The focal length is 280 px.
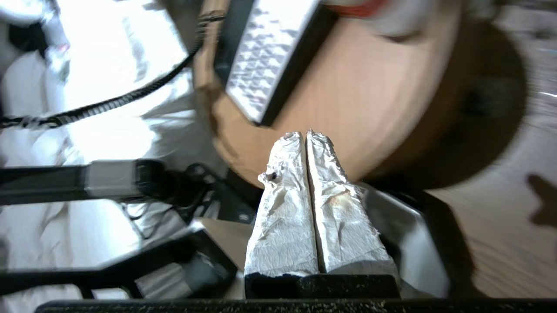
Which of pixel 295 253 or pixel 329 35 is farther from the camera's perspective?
pixel 329 35

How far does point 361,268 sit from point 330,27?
10.75 inches

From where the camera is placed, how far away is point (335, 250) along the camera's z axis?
0.232 feet

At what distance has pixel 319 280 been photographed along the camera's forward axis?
6.3 centimetres

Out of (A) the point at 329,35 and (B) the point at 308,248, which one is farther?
(A) the point at 329,35

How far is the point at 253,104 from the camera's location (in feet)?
1.224

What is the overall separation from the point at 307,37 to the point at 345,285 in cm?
27.3

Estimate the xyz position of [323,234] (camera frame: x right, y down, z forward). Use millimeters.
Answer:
(12, 20, 76)

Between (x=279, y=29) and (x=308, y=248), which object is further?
(x=279, y=29)

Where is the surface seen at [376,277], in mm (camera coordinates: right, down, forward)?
(22, 27, 64)

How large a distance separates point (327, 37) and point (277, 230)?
26.9 cm

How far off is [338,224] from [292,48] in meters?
0.263

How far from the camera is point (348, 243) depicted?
0.238ft

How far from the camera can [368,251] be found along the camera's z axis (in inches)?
2.78

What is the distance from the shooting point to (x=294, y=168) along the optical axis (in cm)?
9.9

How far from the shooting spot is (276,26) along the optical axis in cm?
31.4

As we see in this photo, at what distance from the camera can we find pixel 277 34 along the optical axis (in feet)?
1.035
